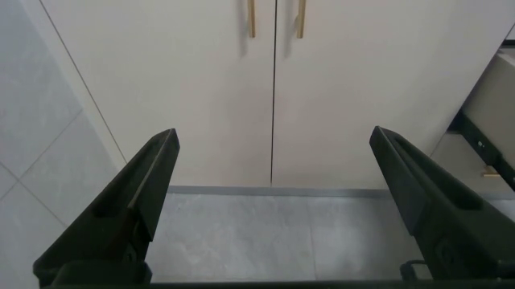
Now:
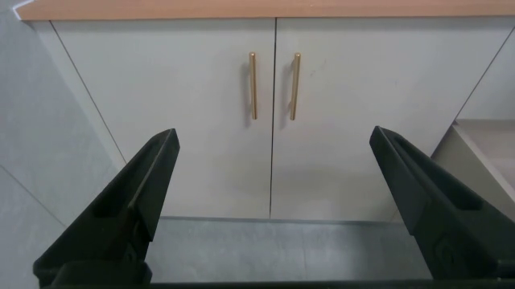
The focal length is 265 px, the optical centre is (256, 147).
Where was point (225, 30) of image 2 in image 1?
out of view
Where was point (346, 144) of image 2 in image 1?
[364, 80]
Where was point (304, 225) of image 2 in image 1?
[310, 199]
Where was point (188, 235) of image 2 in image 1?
[178, 209]
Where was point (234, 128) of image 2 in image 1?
[228, 58]
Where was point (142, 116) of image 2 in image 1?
[115, 41]
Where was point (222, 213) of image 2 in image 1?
[216, 180]
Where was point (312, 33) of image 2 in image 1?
out of view
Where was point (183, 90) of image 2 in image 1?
out of view
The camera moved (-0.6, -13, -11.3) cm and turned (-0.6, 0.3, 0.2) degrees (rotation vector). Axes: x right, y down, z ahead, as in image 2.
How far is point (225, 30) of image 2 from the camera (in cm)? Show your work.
Match in image 1: out of view, so can't triangulate
Depth by eye ≈ 44.7 cm
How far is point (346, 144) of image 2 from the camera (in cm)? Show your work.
Match in image 1: (364, 80)
Lens distortion: small
With the camera's turn undone = (364, 80) rotated by (0.6, -0.3, -0.2) degrees = (362, 77)
Parallax in y = 77 - 144 = -67 px
Pixels from centre = 77 - 147 = -70 px
Depth = (focal length · move down - pixels from centre · move ahead) / parallax = (265 · (-13) - (-70) · (-11.3)) / (-67) = (-3445 - 791) / (-67) = -4236 / (-67) = 63.2 cm
